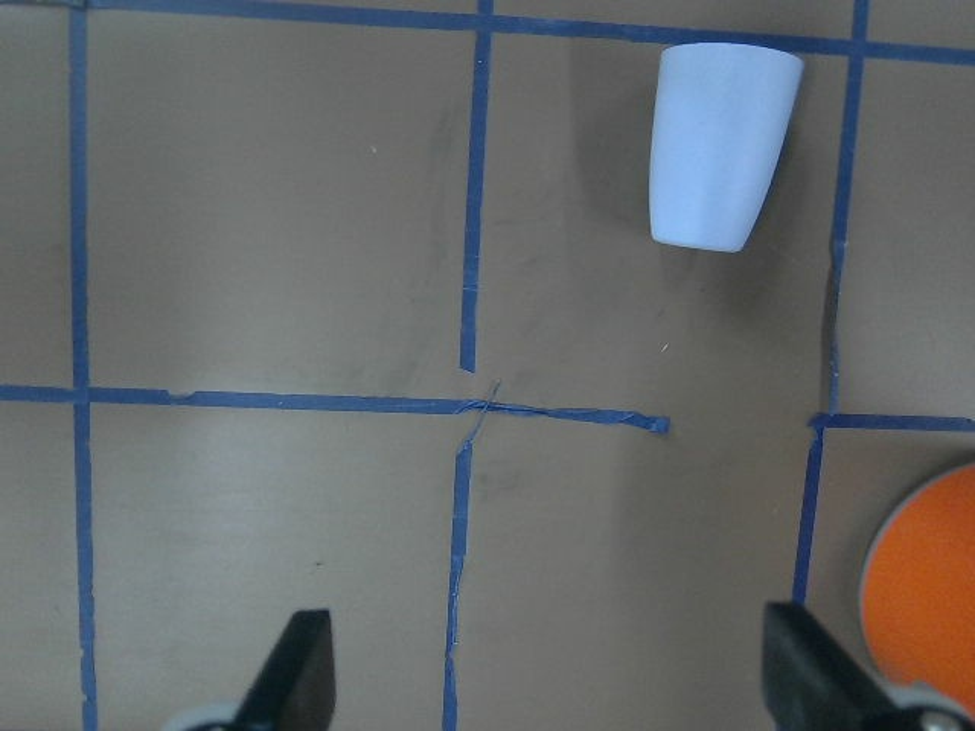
Not the length, the width: how wide is the cup seen at <725, 95> (centimetres)? Return JSON.
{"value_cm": 6.9}
real length of the cup seen at <725, 95> (centimetres)? Return JSON.
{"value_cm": 10.7}
